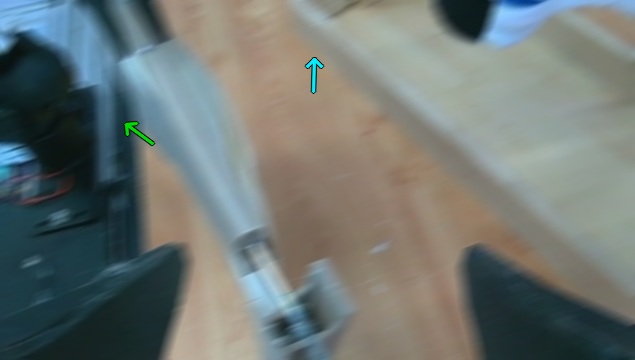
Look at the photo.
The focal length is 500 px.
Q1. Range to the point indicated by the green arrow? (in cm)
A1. Approx. 61.3 cm.

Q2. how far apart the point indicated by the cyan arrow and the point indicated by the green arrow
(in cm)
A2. Approx. 24.2 cm.

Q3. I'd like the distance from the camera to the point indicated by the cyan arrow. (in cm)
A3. Approx. 64.0 cm.

